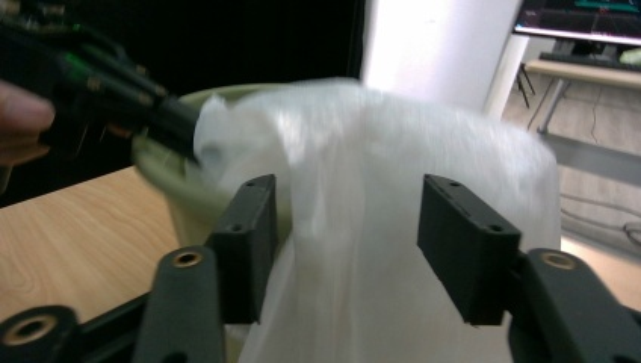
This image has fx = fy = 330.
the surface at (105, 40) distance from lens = 0.18 m.
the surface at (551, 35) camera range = 1.46 m.
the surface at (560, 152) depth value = 1.61 m.
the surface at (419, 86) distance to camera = 1.79 m.
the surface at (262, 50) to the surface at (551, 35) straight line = 1.31 m.
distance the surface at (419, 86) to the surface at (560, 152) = 0.76 m.
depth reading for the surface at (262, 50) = 1.53 m.
